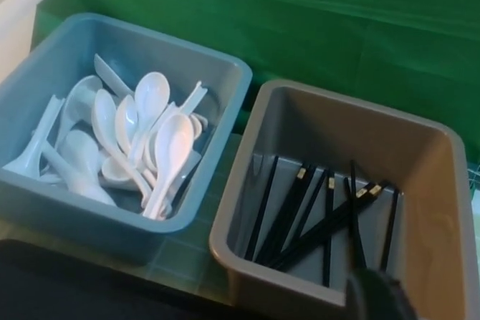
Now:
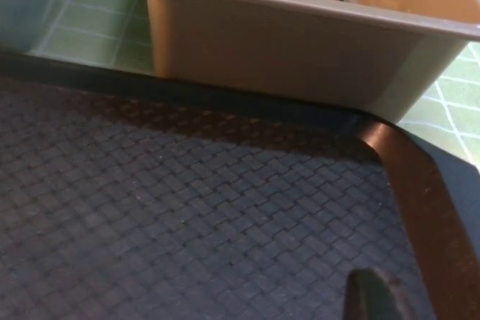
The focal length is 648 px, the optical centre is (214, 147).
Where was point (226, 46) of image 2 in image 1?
[276, 302]
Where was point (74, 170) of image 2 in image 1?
out of view
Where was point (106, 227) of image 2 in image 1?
out of view
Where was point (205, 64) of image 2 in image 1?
[262, 306]
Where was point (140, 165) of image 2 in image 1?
out of view
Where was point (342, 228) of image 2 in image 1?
out of view
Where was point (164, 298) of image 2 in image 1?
out of view
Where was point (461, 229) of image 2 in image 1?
out of view
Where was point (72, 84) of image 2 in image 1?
[171, 302]
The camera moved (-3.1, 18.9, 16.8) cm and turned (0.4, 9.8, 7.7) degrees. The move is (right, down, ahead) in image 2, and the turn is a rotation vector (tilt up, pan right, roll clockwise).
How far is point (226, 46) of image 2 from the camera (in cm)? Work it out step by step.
Match in image 1: (276, 302)
Lens distortion: small
Corrected for the turn = (276, 302) rotated by (-0.4, -9.8, -7.7) degrees = (186, 304)
Disparity in y = 304 − 46 = 258 px
Pixels from centre = 304 − 147 = 157 px
Depth = (focal length × move down − pixels from centre × move ahead) ÷ disparity = (648 × 18.9 − 157 × 16.8) ÷ 258 = (12247.2 − 2637.6) ÷ 258 = 9609.6 ÷ 258 = 37.2 cm
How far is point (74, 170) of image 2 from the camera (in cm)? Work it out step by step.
Match in image 1: out of view, so can't triangulate
Depth ≈ 33.1 cm
